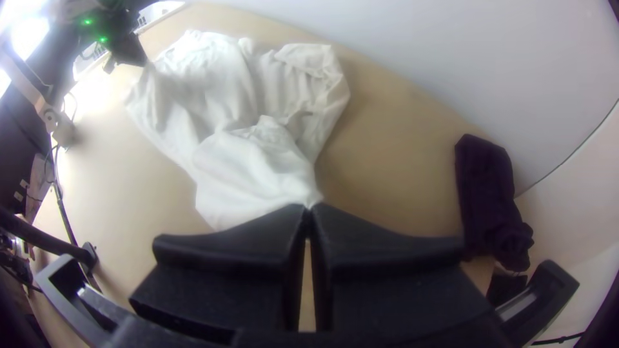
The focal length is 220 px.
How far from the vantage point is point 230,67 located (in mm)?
454

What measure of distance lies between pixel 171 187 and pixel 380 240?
13.49 inches

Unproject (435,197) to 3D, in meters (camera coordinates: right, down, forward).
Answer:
(0.219, 0.087, 0.335)

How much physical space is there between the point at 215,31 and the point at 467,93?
75.3 cm

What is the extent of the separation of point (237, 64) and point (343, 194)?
1.196ft

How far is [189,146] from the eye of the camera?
1.029 feet

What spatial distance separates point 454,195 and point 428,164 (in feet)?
0.266

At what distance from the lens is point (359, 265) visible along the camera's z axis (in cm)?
3.7

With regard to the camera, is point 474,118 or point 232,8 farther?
point 232,8

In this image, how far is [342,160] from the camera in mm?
357

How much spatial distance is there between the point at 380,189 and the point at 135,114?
1.650ft

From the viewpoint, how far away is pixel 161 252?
0.119ft

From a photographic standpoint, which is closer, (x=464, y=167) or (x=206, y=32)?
(x=464, y=167)

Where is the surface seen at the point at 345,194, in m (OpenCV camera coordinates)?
(0.053, 0.070, 0.326)

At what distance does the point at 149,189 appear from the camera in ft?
0.945

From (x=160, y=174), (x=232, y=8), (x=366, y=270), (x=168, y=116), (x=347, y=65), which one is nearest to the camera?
(x=366, y=270)

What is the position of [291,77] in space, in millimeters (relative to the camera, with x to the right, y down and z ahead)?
(-39, -150, 452)

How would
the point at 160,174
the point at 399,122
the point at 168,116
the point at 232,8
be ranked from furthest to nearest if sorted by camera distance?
the point at 232,8 → the point at 399,122 → the point at 168,116 → the point at 160,174

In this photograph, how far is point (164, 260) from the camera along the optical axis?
0.037 metres

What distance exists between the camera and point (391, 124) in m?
0.413

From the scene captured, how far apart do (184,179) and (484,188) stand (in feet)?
1.664

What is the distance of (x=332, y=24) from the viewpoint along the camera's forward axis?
0.617 m

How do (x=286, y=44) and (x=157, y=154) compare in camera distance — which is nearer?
(x=157, y=154)
